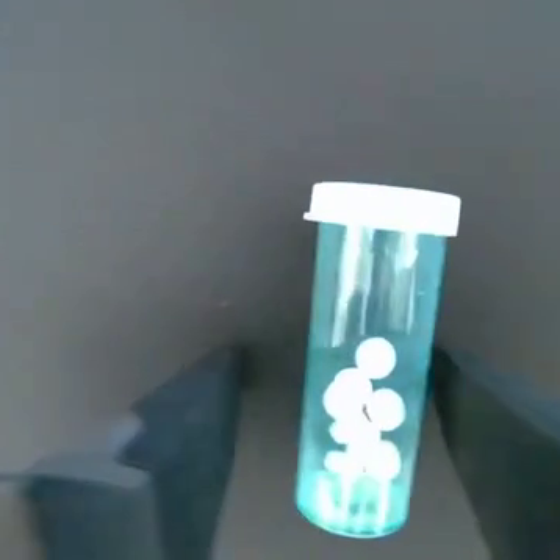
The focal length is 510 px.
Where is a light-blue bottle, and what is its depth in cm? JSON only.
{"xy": [387, 224], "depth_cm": 8.5}
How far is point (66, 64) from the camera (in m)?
0.108
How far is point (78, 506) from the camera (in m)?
0.041
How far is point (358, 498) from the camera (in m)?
0.090
